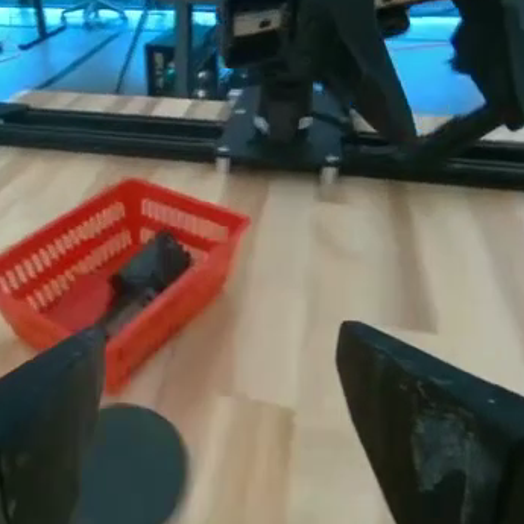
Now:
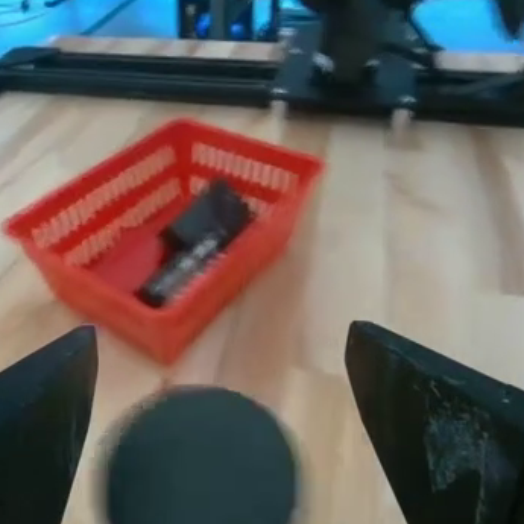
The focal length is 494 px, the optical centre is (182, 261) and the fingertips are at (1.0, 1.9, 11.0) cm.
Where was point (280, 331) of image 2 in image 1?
[211, 362]
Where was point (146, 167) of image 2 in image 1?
[100, 220]
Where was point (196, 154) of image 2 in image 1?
[145, 208]
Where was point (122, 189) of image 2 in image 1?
[78, 239]
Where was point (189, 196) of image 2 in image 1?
[138, 245]
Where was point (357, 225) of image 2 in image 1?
[285, 269]
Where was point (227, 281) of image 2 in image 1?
[167, 319]
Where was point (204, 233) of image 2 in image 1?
[150, 276]
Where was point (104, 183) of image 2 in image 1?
[62, 233]
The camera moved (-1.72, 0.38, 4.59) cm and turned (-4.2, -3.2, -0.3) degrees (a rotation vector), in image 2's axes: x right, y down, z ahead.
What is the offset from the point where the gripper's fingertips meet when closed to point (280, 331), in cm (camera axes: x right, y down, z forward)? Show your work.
Match in image 1: (211, 362)
Lens distortion: small
With the camera's turn undone = (211, 362) rotated by (4.2, 3.2, 0.3) degrees = (238, 325)
Disparity in x = 238 - 280 = -42 px
Pixels from centre = 238 - 182 = 56 px
Depth = (focal length * move right - pixels from centre * move ahead) / disparity = (494 * (-1.72) - 56 * 4.59) / (-42) = (-849.68 - 257.04) / (-42) = -1106.72 / (-42) = 26.4 cm
Right of the camera = (x - centre x) * depth / focal length = (280 - 182) * 26.4 / 494 = 5.2 cm
Down from the camera = (y - centre y) * depth / focal length = (331 - 261) * 26.4 / 494 = 3.7 cm
From the fingertips = (right, down, depth) - fingertips = (5.2, 3.7, 26.4) - (1.0, 1.9, 11.0) = (4.2, 1.8, 15.4) cm
If I closed now, would that point be between the fingertips? no
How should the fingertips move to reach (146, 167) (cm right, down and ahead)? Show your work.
Match in image 1: (100, 220)
Lens distortion: small
With the camera's turn undone = (100, 220) rotated by (4.2, 3.2, 0.3) degrees = (128, 183)
Disparity in x = 128 - 146 = -18 px
Pixels from centre = 128 - 182 = -54 px
Depth = (focal length * move right - pixels from centre * move ahead) / disparity = (494 * (-1.72) - (-54) * 4.59) / (-18) = (-849.68 - (-247.86)) / (-18) = -601.82 / (-18) = 33.4 cm
Right of the camera = (x - centre x) * depth / focal length = (146 - 182) * 33.4 / 494 = -2.4 cm
Down from the camera = (y - centre y) * depth / focal length = (167 - 261) * 33.4 / 494 = -6.4 cm
From the fingertips = (right, down, depth) - fingertips = (-2.4, -6.4, 33.4) - (1.0, 1.9, 11.0) = (-3.4, -8.3, 22.4) cm
If I closed now, would that point be between the fingertips? no
